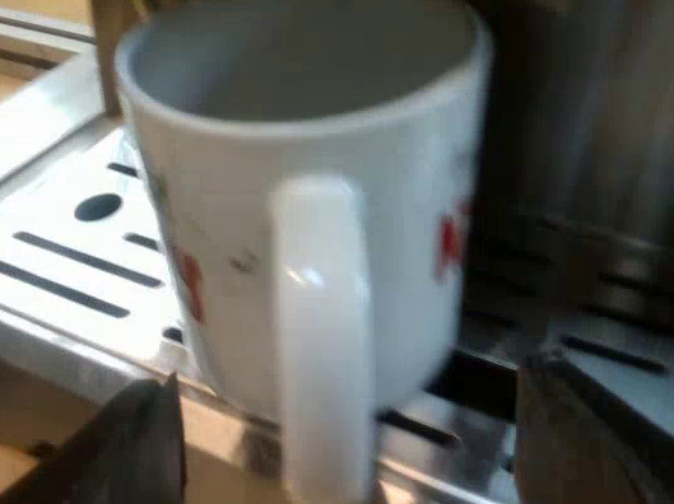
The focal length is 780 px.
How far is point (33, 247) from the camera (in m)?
0.279
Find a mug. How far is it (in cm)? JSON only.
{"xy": [320, 287], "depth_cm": 14.1}
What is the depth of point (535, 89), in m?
0.236
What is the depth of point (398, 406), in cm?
21.5
